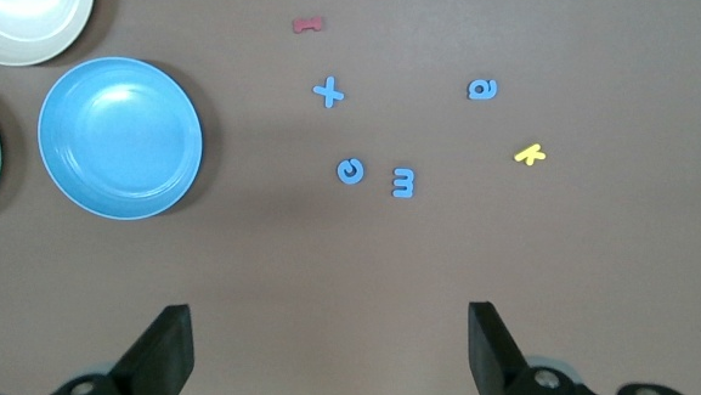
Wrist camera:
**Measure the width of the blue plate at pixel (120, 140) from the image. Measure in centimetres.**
19.5cm.

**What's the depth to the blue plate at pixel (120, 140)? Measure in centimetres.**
57.9cm.

